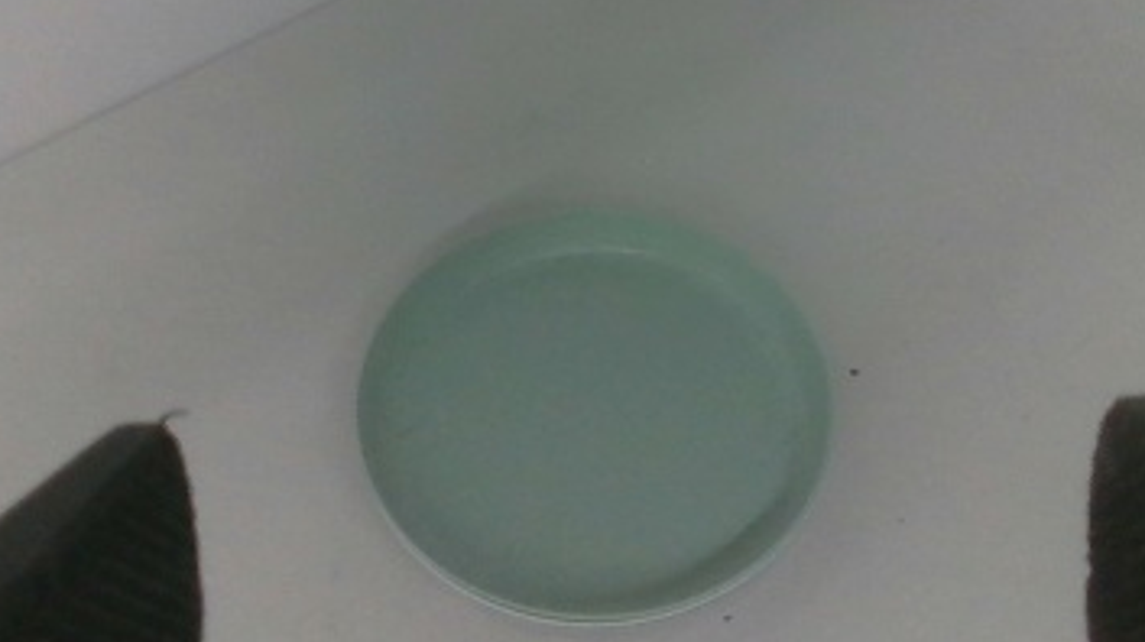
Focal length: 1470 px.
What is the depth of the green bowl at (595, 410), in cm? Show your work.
Real span ≈ 19.0 cm
Opposite edges: (429, 561), (753, 267)
Span in the image = √((753 - 429)² + (561 - 267)²) = 438 px
Distance from the camera = focal length · real span / span in the image = 1470 · 19.0 / 438 = 63.8 cm
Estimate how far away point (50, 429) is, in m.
0.613
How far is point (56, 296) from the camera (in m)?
0.662
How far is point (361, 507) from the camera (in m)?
0.586
